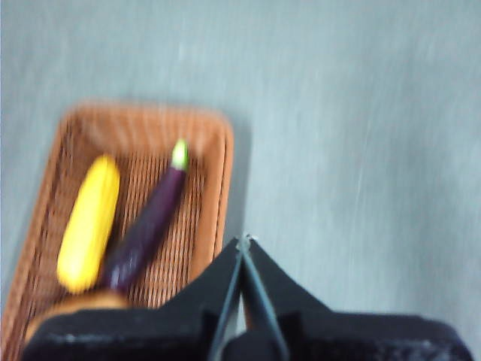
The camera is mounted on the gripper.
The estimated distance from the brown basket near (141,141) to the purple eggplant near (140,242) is 126 millimetres.
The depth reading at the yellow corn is 346 millimetres.
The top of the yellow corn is 57 millimetres above the work surface.
